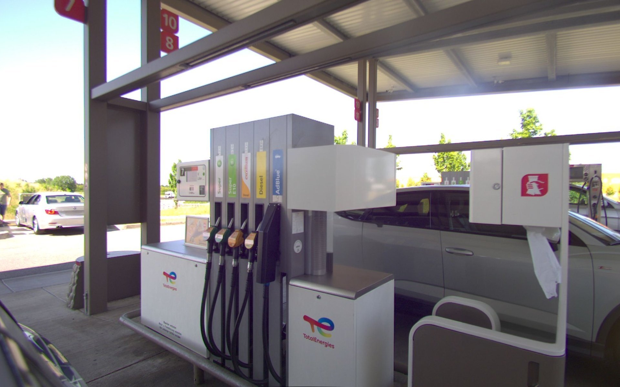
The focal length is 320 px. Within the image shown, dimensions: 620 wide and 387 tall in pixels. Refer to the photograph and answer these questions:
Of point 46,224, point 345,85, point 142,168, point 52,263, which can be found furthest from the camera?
point 46,224

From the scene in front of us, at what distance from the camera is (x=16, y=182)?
50.7 metres

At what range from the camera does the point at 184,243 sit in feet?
31.5

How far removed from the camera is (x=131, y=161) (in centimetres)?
446

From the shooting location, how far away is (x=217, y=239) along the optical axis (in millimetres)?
10505

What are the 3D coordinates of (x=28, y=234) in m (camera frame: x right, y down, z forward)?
(-9.89, 1.46, 11.52)

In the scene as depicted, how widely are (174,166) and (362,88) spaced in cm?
187

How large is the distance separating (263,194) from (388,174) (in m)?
0.90

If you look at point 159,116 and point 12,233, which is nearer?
point 159,116

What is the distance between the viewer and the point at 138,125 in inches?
176

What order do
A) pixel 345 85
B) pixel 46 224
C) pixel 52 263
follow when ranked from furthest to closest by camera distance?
pixel 46 224 → pixel 52 263 → pixel 345 85

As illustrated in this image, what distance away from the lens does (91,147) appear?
12.8ft

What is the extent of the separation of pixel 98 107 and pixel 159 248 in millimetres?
5698

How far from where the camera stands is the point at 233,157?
2.54 meters

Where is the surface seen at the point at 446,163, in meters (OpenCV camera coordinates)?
(10.08, -2.04, 22.94)

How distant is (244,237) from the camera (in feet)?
35.3

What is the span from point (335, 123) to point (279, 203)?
628 millimetres

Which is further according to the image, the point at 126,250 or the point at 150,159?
the point at 126,250

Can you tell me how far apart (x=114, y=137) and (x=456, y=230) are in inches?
167

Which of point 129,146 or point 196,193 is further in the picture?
point 129,146

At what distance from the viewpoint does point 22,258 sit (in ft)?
24.2

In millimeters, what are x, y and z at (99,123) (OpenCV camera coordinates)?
(-2489, -819, 3906)

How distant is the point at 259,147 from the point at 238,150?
0.80 ft
